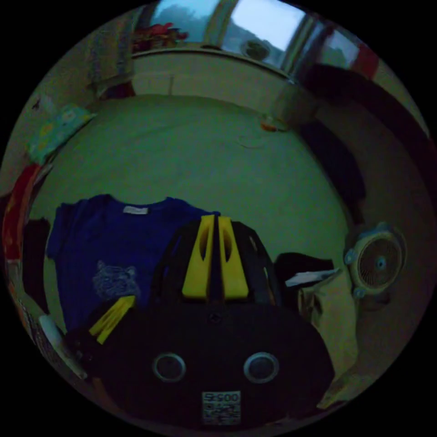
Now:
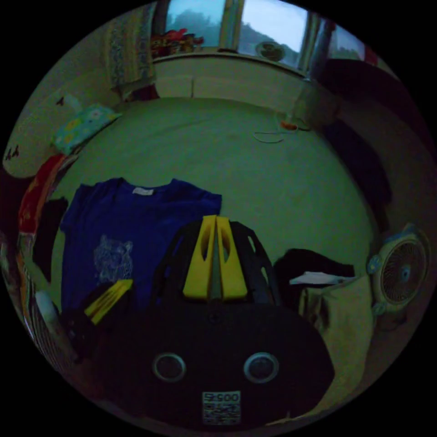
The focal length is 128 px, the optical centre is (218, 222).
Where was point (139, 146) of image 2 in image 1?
[119, 154]
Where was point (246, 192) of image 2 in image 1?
[235, 203]
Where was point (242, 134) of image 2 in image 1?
[225, 138]
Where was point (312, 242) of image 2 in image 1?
[295, 243]
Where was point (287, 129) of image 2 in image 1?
[266, 130]
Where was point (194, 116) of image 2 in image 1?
[174, 118]
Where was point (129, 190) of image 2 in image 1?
[119, 209]
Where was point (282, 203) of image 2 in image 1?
[268, 210]
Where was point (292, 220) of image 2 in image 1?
[277, 226]
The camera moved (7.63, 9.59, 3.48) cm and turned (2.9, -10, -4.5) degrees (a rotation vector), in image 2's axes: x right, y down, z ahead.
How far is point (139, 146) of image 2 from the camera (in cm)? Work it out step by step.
Match in image 1: (119, 154)
Lens distortion: too large to triangulate
Depth by eye ≈ 79.4 cm
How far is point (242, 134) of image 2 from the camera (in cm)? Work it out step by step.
Match in image 1: (225, 138)
Lens distortion: too large to triangulate
Depth by eye ≈ 93.6 cm
